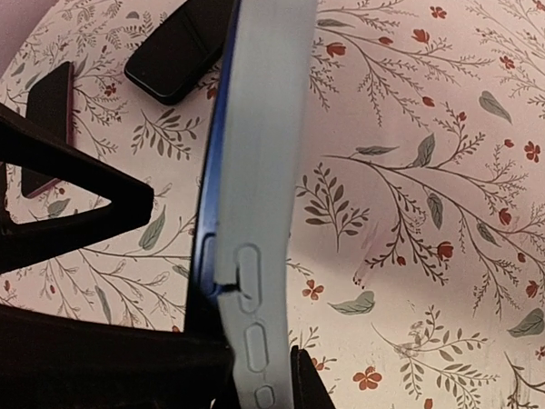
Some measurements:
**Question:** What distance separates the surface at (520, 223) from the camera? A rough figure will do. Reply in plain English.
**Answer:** The range from the camera to the surface at (520, 223) is 0.17 m.

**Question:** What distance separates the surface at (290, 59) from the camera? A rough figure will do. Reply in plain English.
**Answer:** The range from the camera to the surface at (290, 59) is 0.04 m.

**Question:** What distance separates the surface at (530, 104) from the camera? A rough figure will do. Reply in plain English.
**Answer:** The range from the camera to the surface at (530, 104) is 0.18 m.

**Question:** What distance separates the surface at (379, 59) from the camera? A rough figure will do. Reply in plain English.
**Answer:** The range from the camera to the surface at (379, 59) is 0.21 m.

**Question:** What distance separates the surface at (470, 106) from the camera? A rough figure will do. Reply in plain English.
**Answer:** The range from the camera to the surface at (470, 106) is 0.19 m.

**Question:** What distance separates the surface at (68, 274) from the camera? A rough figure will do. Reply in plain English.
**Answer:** The range from the camera to the surface at (68, 274) is 0.22 m.

